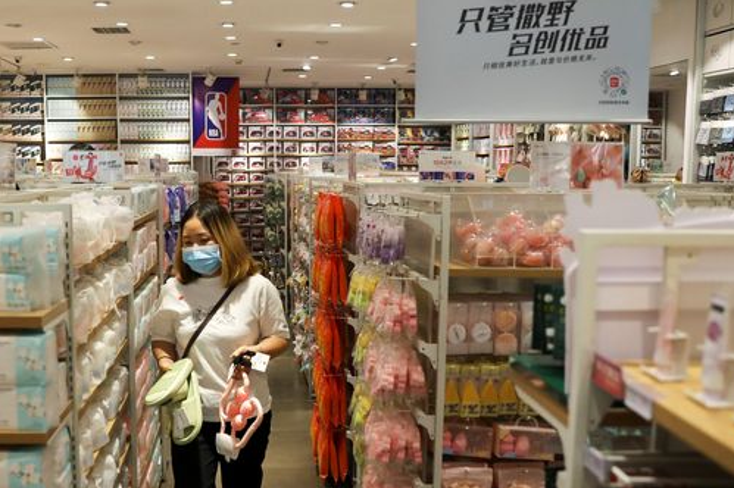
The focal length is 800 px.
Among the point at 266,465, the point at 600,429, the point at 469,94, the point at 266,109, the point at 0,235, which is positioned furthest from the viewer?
the point at 266,109

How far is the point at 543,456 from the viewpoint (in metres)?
3.11

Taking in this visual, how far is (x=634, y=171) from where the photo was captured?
7186 mm

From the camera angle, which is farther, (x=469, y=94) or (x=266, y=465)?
(x=266, y=465)

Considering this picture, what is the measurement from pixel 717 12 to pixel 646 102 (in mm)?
6873

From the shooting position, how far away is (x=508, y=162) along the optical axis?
13.1 metres

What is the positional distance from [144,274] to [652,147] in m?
10.2

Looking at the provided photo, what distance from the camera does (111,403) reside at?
3.25m

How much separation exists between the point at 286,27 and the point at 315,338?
607cm

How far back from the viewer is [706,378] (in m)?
1.31

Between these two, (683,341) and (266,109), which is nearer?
(683,341)

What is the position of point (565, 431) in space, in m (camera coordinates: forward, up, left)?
(1.55, -0.36, -0.37)

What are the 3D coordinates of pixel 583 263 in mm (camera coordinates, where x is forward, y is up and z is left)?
(1513, -37, -392)

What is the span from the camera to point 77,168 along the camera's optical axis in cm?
650

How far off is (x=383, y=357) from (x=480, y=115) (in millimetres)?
1056

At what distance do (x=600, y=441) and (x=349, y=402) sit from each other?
124 inches

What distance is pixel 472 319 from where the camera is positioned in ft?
10.1

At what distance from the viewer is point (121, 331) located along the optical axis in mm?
3591

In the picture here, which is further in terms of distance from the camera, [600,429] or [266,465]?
[266,465]

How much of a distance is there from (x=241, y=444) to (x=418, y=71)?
164 centimetres

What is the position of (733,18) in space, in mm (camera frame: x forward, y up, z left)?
(8441, 2233, -3603)

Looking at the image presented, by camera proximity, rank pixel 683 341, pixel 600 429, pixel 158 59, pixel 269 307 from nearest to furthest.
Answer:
pixel 683 341 < pixel 600 429 < pixel 269 307 < pixel 158 59

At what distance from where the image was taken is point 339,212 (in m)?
4.64
